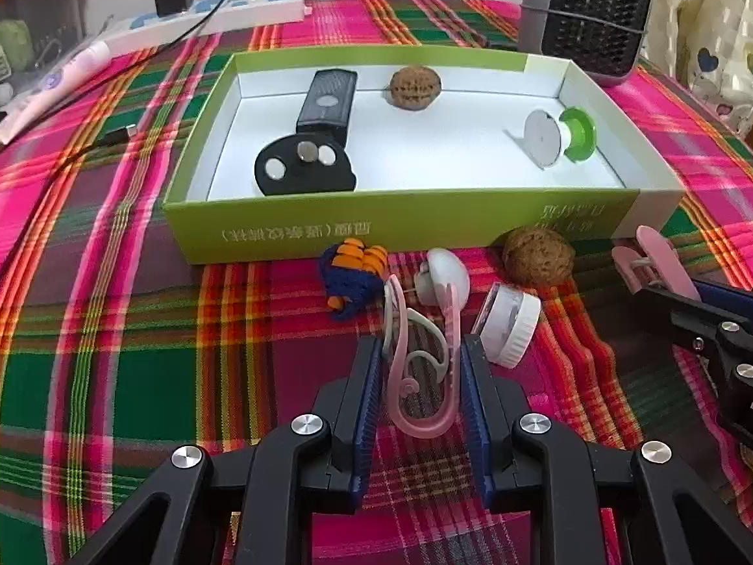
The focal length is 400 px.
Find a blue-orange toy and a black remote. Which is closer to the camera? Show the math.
Blue-orange toy: at (352, 268), depth ≈ 14.1 cm
Black remote: at (330, 95), depth ≈ 20.5 cm
Depths: 14.1 < 20.5
Closer to the camera: blue-orange toy
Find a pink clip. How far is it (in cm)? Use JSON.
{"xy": [651, 268], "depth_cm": 15.2}
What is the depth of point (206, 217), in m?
0.132
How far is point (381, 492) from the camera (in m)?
0.107
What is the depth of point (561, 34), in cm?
27.7
